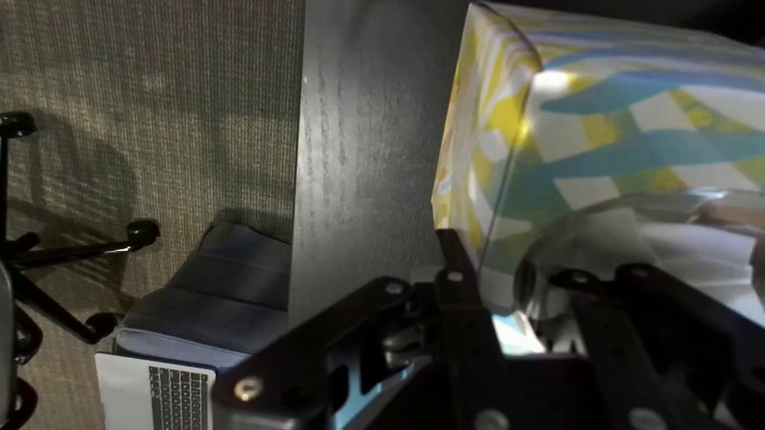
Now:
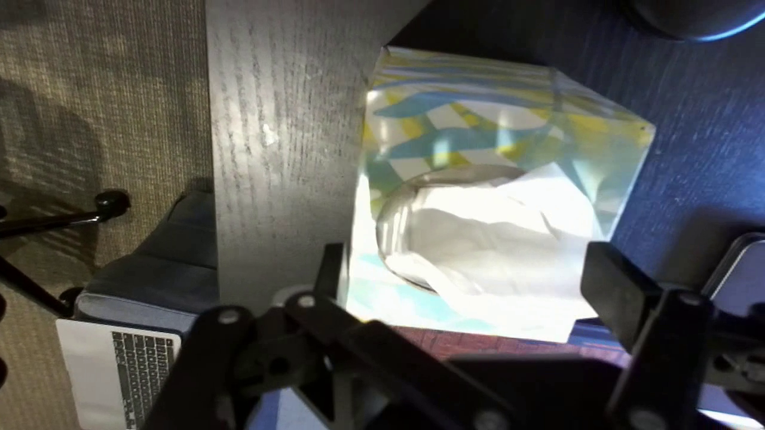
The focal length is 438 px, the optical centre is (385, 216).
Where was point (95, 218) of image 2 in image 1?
[127, 248]
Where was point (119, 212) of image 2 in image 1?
[149, 241]
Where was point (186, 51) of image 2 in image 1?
[221, 88]
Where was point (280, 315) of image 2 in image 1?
on the gripper
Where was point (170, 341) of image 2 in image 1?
[204, 377]
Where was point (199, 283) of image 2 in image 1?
[234, 318]
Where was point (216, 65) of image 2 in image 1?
[304, 151]
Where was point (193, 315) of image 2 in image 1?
[229, 351]
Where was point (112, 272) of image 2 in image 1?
[147, 306]
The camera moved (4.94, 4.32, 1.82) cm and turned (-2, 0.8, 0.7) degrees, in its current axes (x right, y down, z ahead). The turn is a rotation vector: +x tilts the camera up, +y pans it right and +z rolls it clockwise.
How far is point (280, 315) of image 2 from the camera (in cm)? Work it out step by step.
Same point in image 1: it moves with the camera, so can't triangulate
Estimated depth ≈ 11.5 cm
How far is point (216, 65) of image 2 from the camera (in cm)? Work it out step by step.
Same point in image 1: (304, 151)
Lens distortion: small
With the camera's turn undone = (304, 151) rotated by (2, -0.8, -0.7) degrees = (296, 136)
Disparity in x = 296 - 216 = 80 px
Pixels from centre = 296 - 385 = -89 px
Depth = (focal length × move right - pixels from centre × move ahead) / disparity = (438 × 4.94 - (-89) × 1.82) / 80 = (2163.72 - (-161.98)) / 80 = 2325.7 / 80 = 29.1 cm
